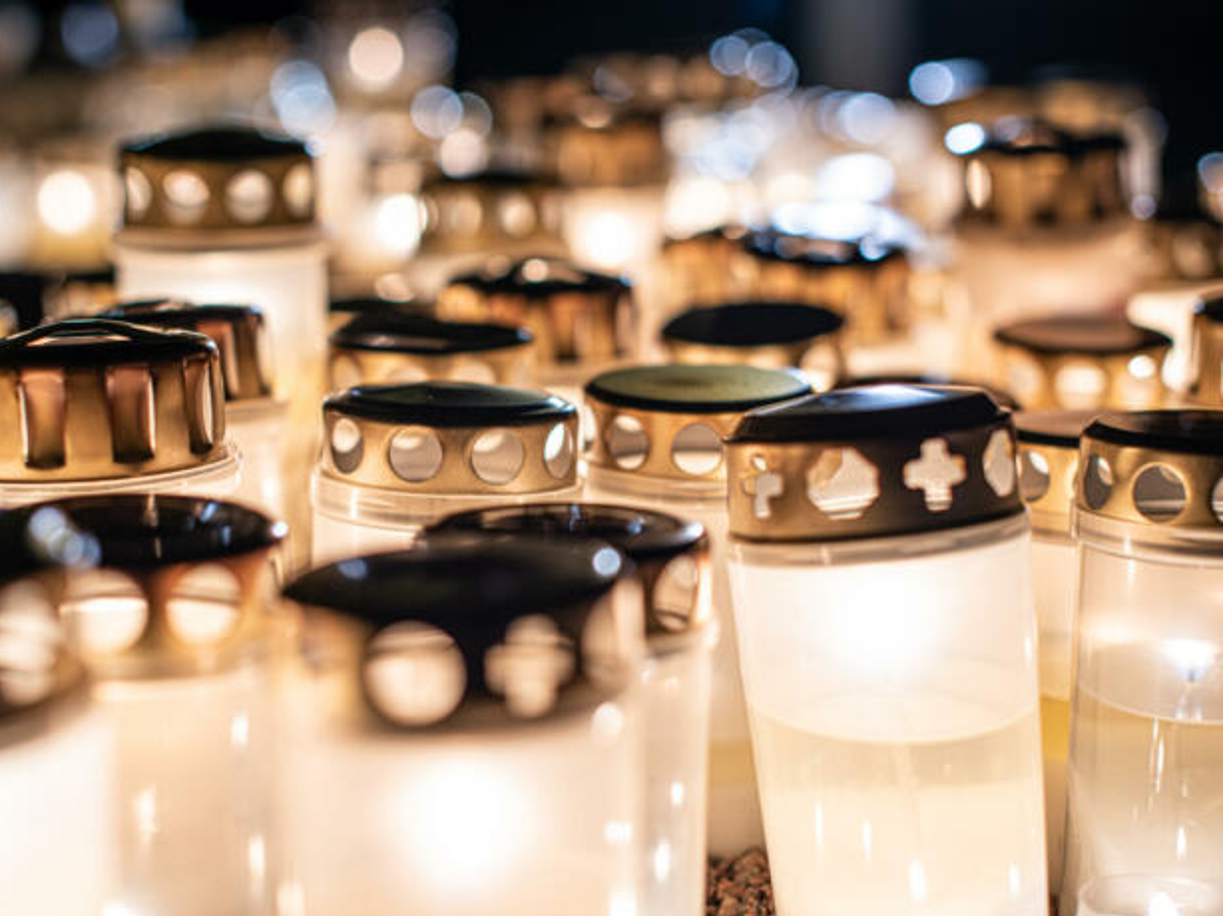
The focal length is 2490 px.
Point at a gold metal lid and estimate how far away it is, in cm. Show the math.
Position in the image: (469, 634)
Endpoints: (301, 642), (640, 626)
Size in the image = sqrt((640 - 301)^2 + (642 - 626)^2) = 339 px
True size: about 6.9 cm
Distance = focal length * true size / size in the image = 2490 * 6.9 / 339 = 50.7 cm
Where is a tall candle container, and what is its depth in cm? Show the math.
Position in the image: (696, 486)
Endpoints: (664, 367), (743, 849)
Size in the image = sqrt((743 - 664)^2 + (849 - 367)^2) = 488 px
True size: about 13.5 cm
Distance = focal length * true size / size in the image = 2490 * 13.5 / 488 = 68.9 cm
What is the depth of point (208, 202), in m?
0.820
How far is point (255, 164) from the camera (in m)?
0.821
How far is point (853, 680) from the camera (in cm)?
60.0
